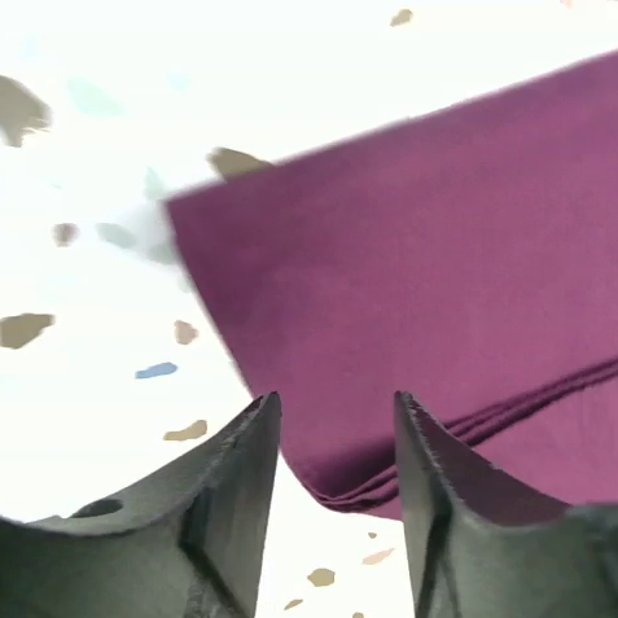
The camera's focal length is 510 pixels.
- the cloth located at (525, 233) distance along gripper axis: 7.9 centimeters
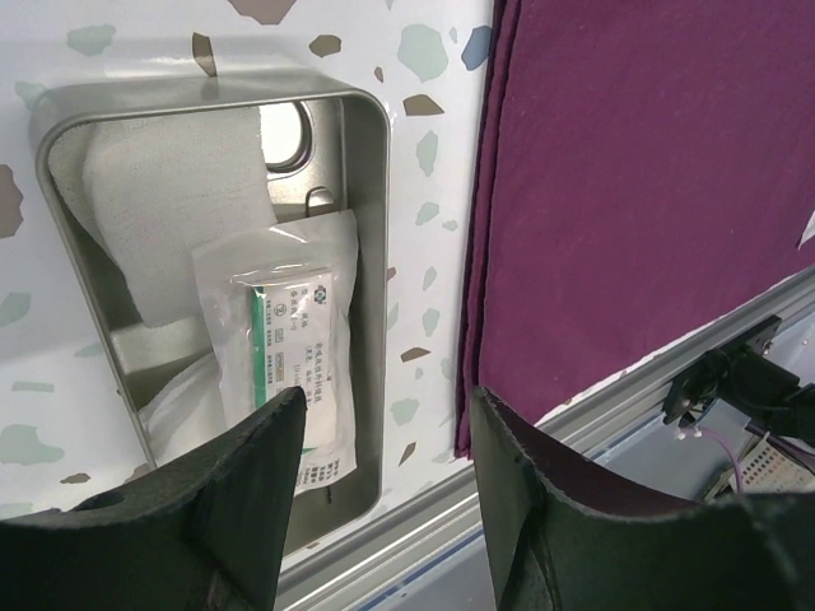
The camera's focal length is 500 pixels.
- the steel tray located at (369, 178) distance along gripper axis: 5.9 centimeters
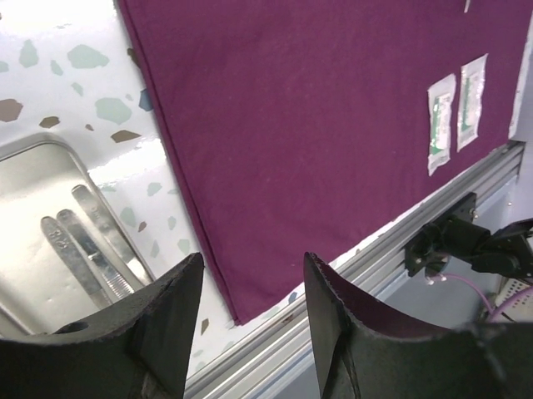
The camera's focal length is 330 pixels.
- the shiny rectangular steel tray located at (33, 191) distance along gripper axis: 5.7 centimeters
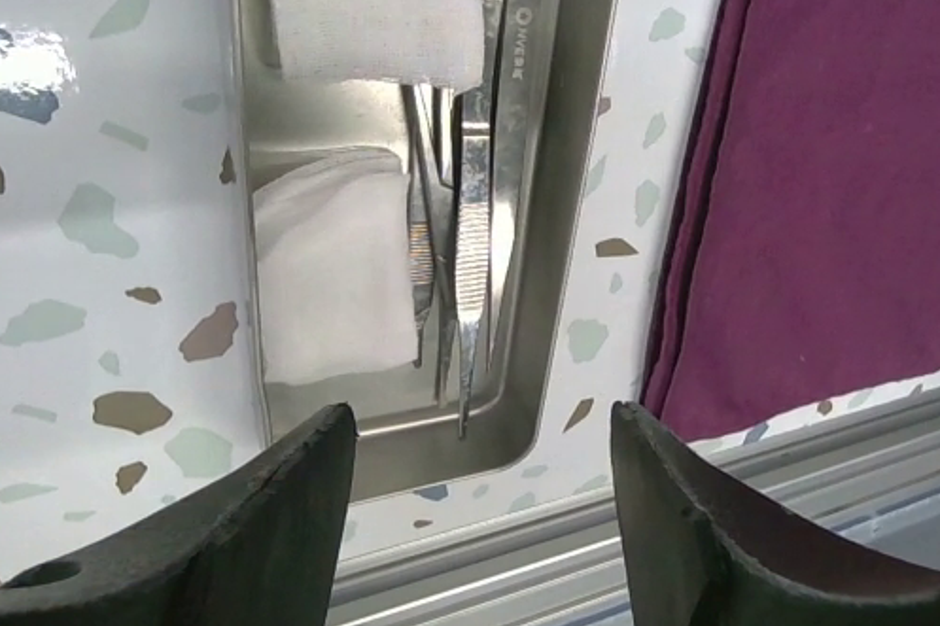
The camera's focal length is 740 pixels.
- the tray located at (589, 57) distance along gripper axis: 9.1 centimeters
